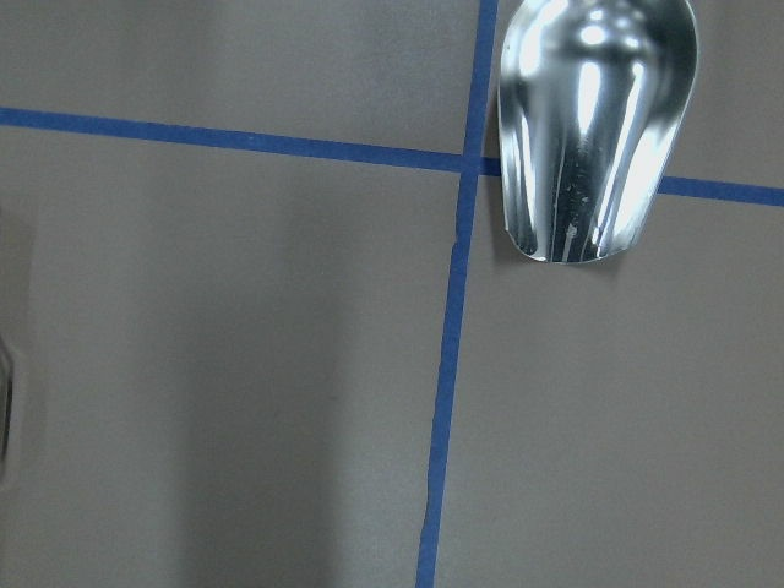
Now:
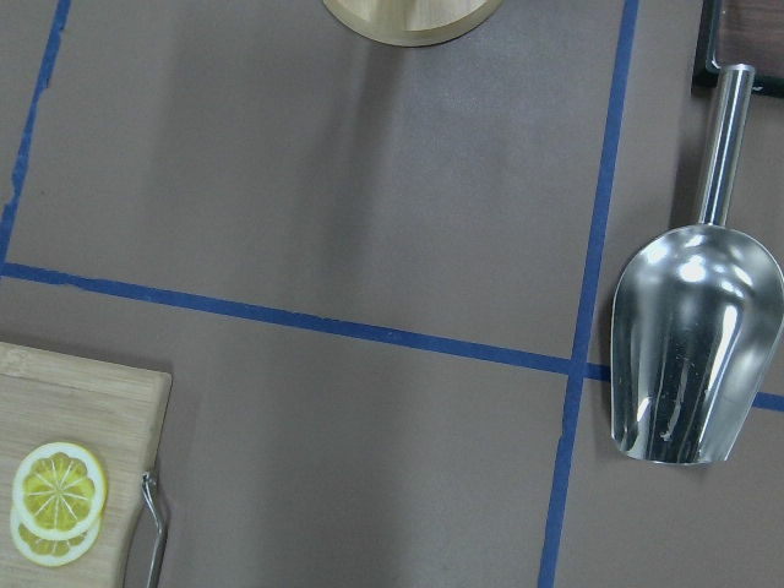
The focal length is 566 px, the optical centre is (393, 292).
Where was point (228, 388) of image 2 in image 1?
[66, 217]
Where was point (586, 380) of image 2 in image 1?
[480, 176]
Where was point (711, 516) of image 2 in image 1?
[624, 319]
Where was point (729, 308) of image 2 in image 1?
[635, 69]
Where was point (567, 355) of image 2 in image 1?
[459, 150]
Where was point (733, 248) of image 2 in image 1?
out of view
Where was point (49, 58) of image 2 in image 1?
out of view
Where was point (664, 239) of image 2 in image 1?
out of view
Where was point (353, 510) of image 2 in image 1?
[224, 343]
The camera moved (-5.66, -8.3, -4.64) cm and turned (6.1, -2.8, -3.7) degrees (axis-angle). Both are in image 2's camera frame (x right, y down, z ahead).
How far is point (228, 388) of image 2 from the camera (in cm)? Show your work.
In image 1: (66, 217)
Lens distortion: small
With the camera's turn undone = (66, 217) rotated by (-6.1, 2.8, 3.7) degrees = (108, 260)
Parallax in y = 260 - 388 = -128 px
Pixels from centre = 260 - 292 = -32 px
Depth = (focal length * move down - pixels from centre * move ahead) / parallax = (566 * (-8.3) - (-32) * (-4.64)) / (-128) = (-4697.8 - 148.48) / (-128) = -4846.28 / (-128) = 37.9 cm
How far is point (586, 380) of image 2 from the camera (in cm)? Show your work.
In image 1: (480, 176)
Lens distortion: small
With the camera's turn undone = (480, 176) rotated by (-6.1, 2.8, 3.7) degrees = (512, 244)
Parallax in y = 244 - 380 = -136 px
Pixels from centre = 244 - 292 = -48 px
Depth = (focal length * move down - pixels from centre * move ahead) / parallax = (566 * (-8.3) - (-48) * (-4.64)) / (-136) = (-4697.8 - 222.72) / (-136) = -4920.52 / (-136) = 36.2 cm
